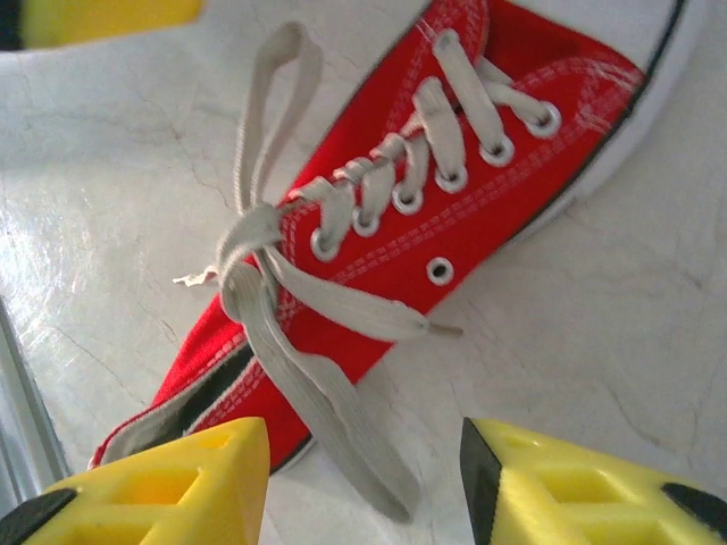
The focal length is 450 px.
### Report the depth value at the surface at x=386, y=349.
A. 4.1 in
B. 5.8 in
B

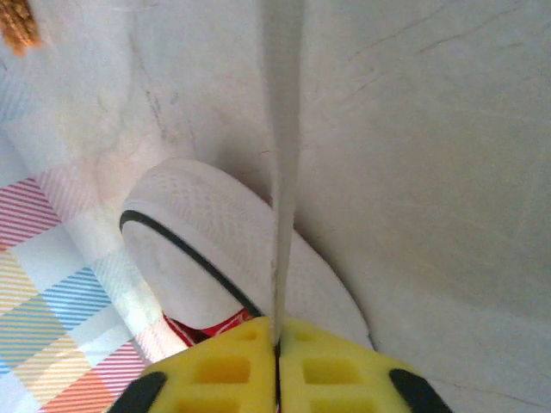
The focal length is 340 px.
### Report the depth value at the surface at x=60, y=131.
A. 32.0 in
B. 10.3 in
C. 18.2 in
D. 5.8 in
B

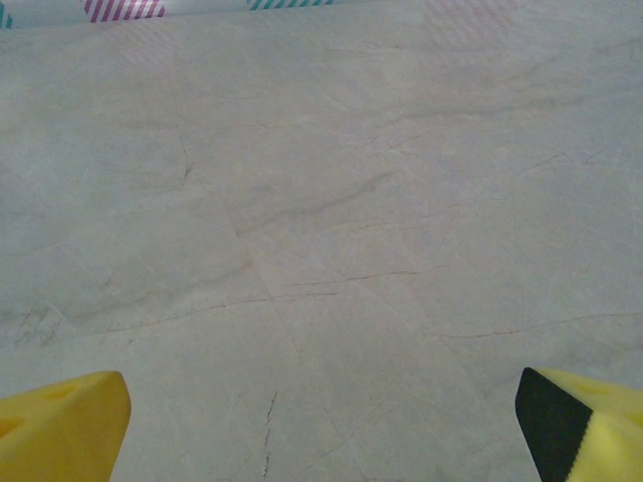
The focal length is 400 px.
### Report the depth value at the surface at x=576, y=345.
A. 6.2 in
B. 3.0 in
A

